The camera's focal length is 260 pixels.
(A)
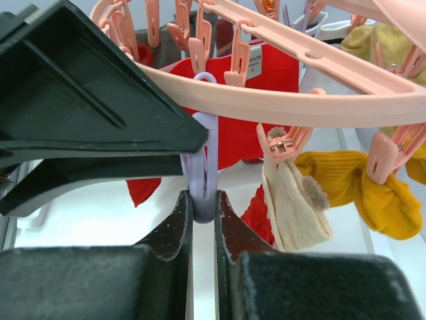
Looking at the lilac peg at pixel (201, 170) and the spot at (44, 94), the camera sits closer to the spot at (44, 94).
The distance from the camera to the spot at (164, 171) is 15.6cm.
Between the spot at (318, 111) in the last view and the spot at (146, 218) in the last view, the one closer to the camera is the spot at (318, 111) in the last view.
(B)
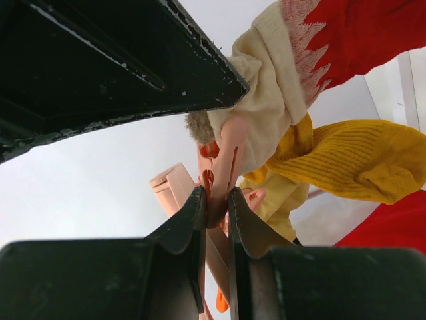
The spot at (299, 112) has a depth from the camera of 15.1cm.
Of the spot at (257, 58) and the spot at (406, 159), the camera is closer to the spot at (257, 58).
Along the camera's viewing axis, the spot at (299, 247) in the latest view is 3.3cm out.
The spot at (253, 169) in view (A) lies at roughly 53.5cm from the camera.
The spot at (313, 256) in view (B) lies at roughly 3.2cm from the camera.
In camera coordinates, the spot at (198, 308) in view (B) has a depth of 8.6cm.
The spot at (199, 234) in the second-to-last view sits 8.6cm from the camera.
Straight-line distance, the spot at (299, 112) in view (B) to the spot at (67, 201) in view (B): 52.3cm.
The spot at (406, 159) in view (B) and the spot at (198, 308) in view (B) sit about 18.4cm from each other.
